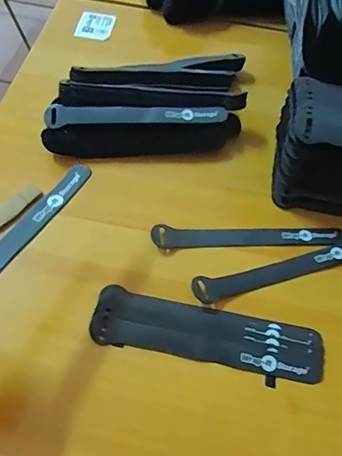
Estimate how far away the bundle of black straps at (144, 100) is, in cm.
50.1
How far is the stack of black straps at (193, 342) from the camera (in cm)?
37.4
